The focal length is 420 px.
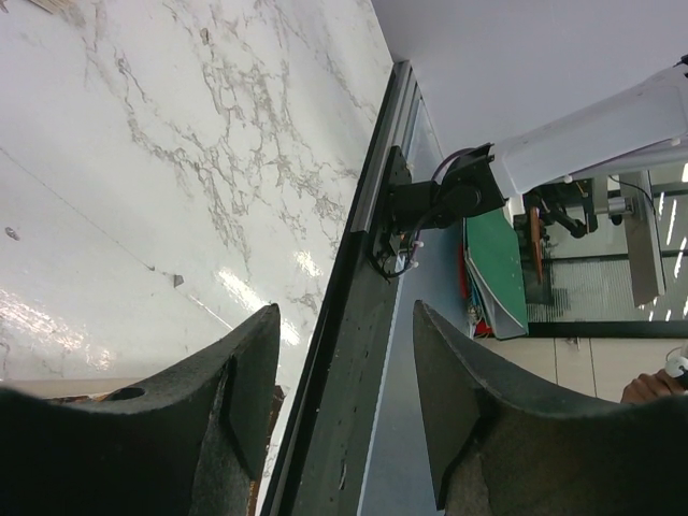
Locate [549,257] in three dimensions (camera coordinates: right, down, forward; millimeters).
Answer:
(1982, -21, 4167)

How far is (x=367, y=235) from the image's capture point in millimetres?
497

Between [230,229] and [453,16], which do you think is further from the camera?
[453,16]

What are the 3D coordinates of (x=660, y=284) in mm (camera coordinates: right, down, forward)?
(642, 51, 863)

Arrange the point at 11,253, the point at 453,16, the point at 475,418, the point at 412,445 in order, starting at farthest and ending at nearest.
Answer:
the point at 453,16 > the point at 412,445 > the point at 11,253 > the point at 475,418

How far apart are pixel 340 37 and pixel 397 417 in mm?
472

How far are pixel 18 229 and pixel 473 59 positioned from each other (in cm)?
69.9

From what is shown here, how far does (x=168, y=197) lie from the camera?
0.254m

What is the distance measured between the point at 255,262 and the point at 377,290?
0.224 meters

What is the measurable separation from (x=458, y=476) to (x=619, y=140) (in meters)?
0.439

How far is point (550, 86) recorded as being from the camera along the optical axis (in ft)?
2.312

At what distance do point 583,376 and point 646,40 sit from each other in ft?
12.192

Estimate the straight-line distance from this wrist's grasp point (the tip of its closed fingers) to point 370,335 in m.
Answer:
0.346

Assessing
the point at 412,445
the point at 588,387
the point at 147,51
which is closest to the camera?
the point at 147,51

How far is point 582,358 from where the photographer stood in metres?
3.764

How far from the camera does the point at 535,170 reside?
17.93 inches

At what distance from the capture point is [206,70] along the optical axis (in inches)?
11.43

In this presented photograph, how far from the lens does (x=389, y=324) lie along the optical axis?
21.44 inches

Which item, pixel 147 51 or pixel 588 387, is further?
pixel 588 387

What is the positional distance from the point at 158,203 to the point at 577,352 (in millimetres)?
4279

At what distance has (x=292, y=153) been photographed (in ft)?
1.245

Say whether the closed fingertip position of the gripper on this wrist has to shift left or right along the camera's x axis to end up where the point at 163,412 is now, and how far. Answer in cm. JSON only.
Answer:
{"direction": "left", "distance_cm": 2.4}

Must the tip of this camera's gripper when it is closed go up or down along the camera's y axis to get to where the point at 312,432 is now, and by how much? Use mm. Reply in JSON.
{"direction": "down", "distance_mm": 135}

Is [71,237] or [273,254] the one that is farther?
[273,254]

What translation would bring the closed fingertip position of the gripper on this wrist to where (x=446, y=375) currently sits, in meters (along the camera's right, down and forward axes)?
(0.023, 0.007, -0.055)

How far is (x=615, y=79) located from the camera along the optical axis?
674mm

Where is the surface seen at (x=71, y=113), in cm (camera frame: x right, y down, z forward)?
(-13.8, -7.2, 20.5)
